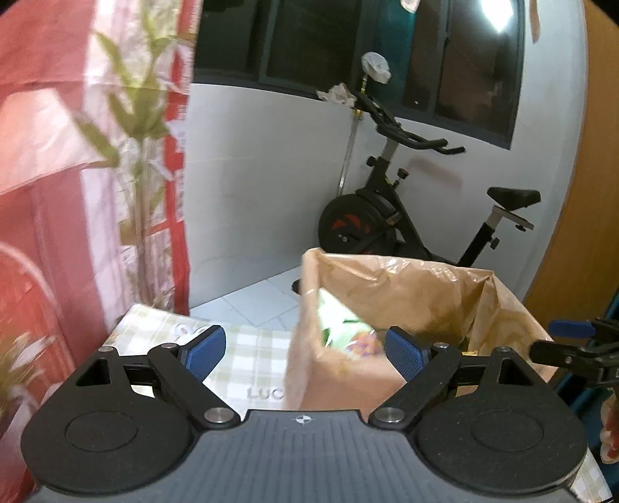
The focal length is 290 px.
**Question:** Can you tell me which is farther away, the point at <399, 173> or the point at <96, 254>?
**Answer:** point at <399, 173>

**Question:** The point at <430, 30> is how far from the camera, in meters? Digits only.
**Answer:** 1.19

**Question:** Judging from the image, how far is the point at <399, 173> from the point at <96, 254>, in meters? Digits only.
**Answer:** 1.20

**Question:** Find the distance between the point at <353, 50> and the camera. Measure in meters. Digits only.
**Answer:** 1.44

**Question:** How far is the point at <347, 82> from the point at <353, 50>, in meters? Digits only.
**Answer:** 0.24

